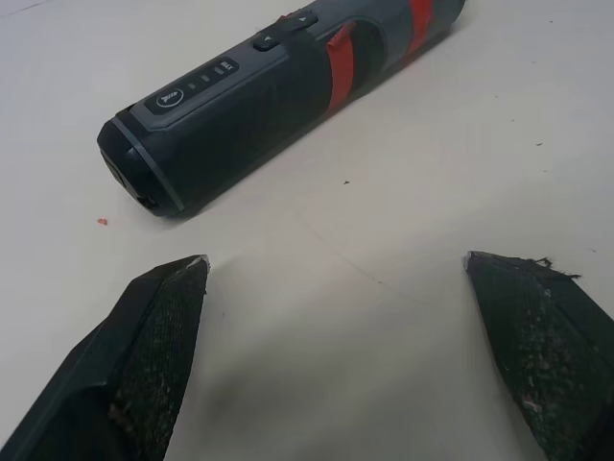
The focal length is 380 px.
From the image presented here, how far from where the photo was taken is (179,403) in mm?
77

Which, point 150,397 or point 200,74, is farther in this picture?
point 200,74

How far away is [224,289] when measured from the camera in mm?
112

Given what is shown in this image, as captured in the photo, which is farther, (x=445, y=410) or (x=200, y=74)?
(x=200, y=74)

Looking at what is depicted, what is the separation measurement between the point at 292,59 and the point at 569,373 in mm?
113

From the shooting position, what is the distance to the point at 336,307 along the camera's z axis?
105mm

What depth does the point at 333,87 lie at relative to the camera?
5.38 inches

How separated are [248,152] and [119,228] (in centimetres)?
5.2

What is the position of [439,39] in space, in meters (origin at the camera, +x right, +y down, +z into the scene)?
(0.058, -0.084, 0.163)

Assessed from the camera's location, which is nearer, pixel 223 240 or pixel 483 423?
pixel 483 423

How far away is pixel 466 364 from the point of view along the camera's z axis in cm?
9.4

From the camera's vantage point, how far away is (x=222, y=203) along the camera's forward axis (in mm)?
130

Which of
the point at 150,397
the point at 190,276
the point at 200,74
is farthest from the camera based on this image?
the point at 200,74

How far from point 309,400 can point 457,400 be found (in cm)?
3.5

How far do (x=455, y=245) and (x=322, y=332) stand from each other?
4.6 cm

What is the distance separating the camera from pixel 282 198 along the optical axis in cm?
12.8

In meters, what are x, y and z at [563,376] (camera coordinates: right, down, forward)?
(0.043, 0.024, 0.064)

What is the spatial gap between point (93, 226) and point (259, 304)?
0.233 ft

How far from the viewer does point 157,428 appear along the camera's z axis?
0.223 feet

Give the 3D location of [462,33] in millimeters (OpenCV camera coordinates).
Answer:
(67, -86, 161)

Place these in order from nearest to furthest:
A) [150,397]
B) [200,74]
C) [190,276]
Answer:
[150,397]
[190,276]
[200,74]

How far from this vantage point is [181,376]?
80 millimetres
